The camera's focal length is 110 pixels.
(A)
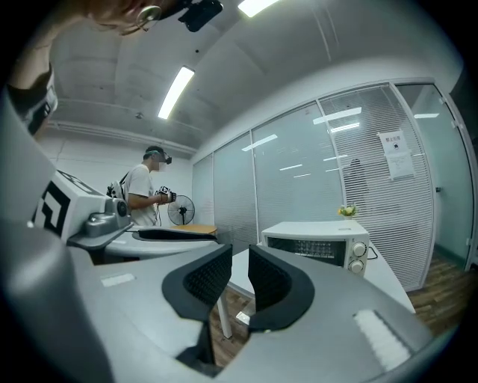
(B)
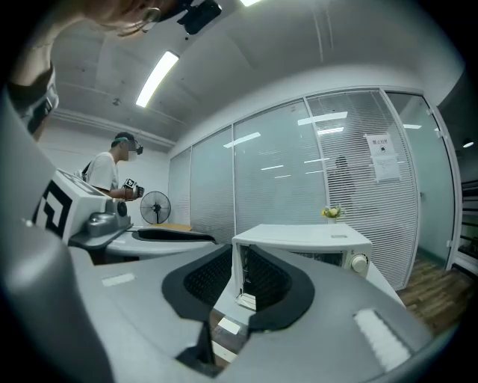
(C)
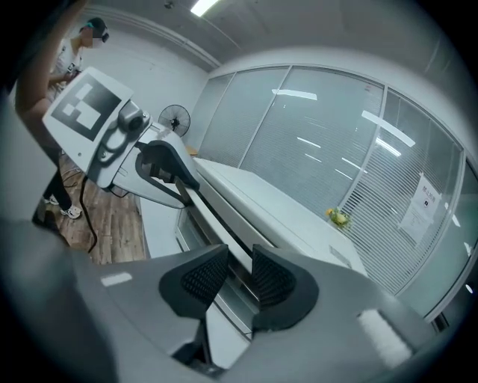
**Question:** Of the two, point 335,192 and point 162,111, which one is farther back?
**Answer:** Point 162,111.

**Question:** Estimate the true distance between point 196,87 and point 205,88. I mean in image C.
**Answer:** Roughly 26.1 cm.

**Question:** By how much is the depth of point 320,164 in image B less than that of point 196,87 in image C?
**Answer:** 116.4 cm.

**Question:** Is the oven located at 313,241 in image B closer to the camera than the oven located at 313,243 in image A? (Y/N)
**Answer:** Y.

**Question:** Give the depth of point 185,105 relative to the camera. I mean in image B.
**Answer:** Roughly 225.9 cm.

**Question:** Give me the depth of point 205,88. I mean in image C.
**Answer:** Roughly 214.0 cm.

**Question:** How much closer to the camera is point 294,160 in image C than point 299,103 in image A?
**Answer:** 22.2 cm.

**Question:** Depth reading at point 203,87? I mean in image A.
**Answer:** Roughly 190.5 cm.

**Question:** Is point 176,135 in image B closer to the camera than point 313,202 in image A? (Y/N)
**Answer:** N.

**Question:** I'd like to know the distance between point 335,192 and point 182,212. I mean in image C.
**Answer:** Roughly 101.6 cm.

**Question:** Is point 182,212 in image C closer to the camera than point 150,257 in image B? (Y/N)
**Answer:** N.

